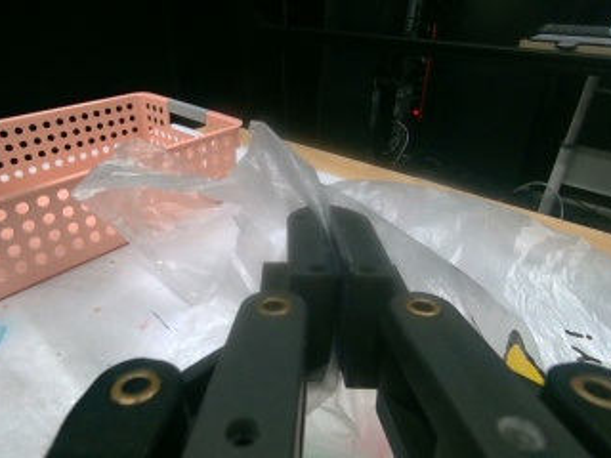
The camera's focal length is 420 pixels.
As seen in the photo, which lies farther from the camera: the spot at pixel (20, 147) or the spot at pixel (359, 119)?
the spot at pixel (359, 119)

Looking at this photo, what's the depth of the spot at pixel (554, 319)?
27.7 centimeters

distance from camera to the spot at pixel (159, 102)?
52.0 centimeters

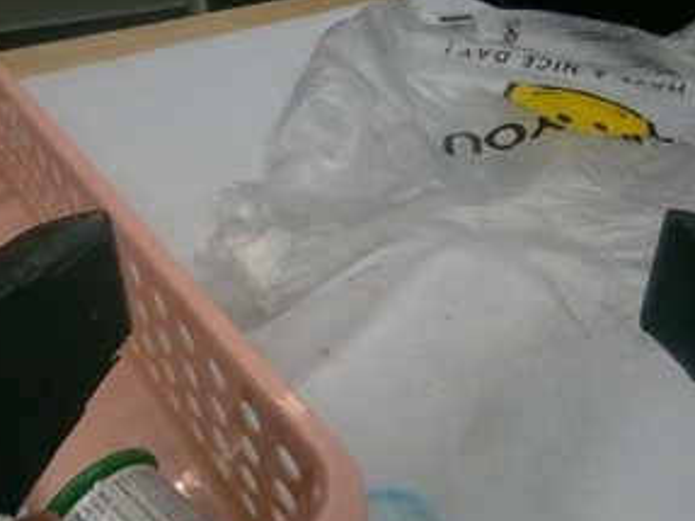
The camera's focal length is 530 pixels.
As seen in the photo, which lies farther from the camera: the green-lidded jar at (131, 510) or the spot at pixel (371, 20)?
the spot at pixel (371, 20)

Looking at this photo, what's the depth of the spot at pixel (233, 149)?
33.0 centimeters

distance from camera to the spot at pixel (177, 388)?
16.8 centimeters

